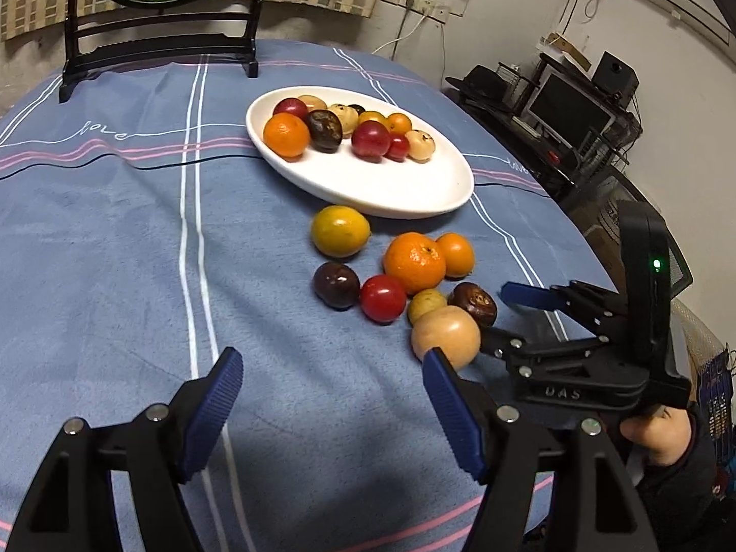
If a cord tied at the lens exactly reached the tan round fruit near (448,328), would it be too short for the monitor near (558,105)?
yes
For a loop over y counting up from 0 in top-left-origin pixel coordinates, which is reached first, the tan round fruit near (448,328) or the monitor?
the monitor
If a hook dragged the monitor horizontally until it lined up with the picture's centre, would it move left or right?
left
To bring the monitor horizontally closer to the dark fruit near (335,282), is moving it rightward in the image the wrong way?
yes
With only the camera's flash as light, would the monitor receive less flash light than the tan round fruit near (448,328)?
yes
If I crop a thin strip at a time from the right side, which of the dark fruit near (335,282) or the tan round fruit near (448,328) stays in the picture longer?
the dark fruit
